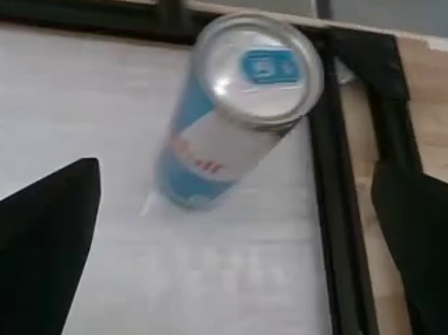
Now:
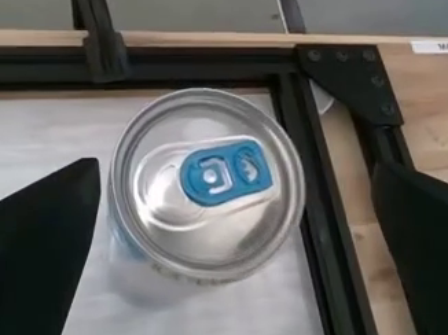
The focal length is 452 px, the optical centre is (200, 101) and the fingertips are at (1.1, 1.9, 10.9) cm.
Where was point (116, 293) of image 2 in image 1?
[158, 191]
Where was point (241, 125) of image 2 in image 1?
[283, 43]
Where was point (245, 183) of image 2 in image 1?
[283, 74]
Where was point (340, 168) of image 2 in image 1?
[352, 130]
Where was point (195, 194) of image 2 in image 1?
[247, 75]
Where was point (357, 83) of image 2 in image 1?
[375, 63]
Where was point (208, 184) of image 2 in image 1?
[257, 71]
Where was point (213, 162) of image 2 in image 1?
[261, 59]
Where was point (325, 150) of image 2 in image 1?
[340, 111]
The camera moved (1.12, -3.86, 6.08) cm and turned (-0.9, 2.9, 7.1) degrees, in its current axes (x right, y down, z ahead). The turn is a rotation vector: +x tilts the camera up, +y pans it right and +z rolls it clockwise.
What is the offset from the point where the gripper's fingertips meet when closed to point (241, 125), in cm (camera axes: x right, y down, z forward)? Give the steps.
Match in image 1: (283, 43)
Lens distortion: small
With the camera's turn undone = (283, 43) rotated by (0.9, -2.9, -7.1) degrees = (252, 28)
Disparity in y = 28 − 125 = -97 px
Pixels from centre = 28 − 101 = -73 px
Depth = (focal length × move down − pixels from centre × move ahead) ÷ disparity = (452 × (-3.86) − (-73) × 6.08) ÷ (-97) = (-1744.72 − (-443.84)) ÷ (-97) = -1300.88 ÷ (-97) = 13.4 cm
Right of the camera = (x − centre x) × depth ÷ focal length = (241 − 200) × 13.4 ÷ 452 = 1.2 cm
Down from the camera = (y − centre y) × depth ÷ focal length = (125 − 101) × 13.4 ÷ 452 = 0.7 cm
Offset = (right, down, depth) − fingertips = (1.2, 0.7, 13.4) − (1.1, 1.9, 10.9) = (0.1, -1.2, 2.5) cm
Is that point where the fingertips would close? no
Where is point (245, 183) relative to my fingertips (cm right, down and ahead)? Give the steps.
Match in image 1: (283, 74)
Lens distortion: small
With the camera's turn undone = (283, 74) rotated by (0.9, -2.9, -7.1) degrees = (255, 59)
Disparity in y = 59 − 183 = -124 px
Pixels from centre = 59 − 101 = -42 px
Depth = (focal length × move down − pixels from centre × move ahead) ÷ disparity = (452 × (-3.86) − (-42) × 6.08) ÷ (-124) = (-1744.72 − (-255.36)) ÷ (-124) = -1489.36 ÷ (-124) = 12.0 cm
Right of the camera = (x − centre x) × depth ÷ focal length = (245 − 200) × 12.0 ÷ 452 = 1.2 cm
Down from the camera = (y − centre y) × depth ÷ focal length = (183 − 101) × 12.0 ÷ 452 = 2.2 cm
Offset = (right, down, depth) − fingertips = (1.2, 2.2, 12.0) − (1.1, 1.9, 10.9) = (0.1, 0.3, 1.1) cm
Is that point where the fingertips would close? maybe
